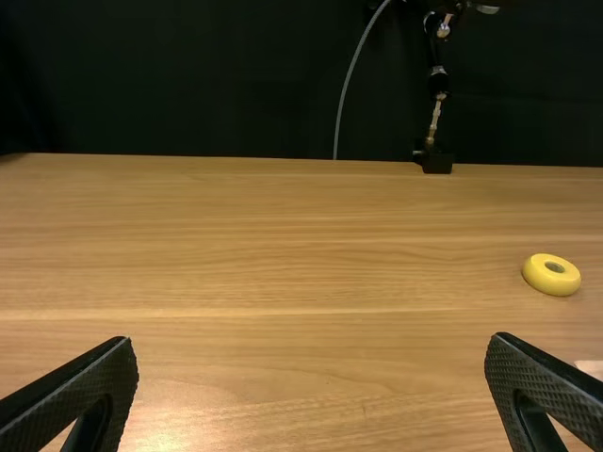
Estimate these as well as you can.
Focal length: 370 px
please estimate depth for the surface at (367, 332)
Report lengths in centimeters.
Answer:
about 29.4 cm
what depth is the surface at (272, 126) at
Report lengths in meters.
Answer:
about 0.692 m
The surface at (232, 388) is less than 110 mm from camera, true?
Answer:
no
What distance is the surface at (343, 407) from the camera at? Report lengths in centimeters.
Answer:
about 23.8 cm
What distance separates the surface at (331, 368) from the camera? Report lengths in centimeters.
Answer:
about 26.4 cm
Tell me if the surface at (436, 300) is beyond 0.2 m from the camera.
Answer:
yes
